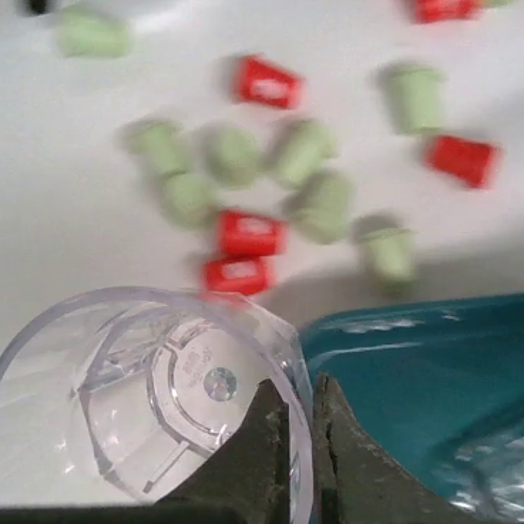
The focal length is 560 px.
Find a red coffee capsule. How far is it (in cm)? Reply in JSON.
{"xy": [265, 84], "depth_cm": 39.5}
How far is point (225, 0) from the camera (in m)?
0.44
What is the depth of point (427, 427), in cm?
37.6
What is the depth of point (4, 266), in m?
0.40
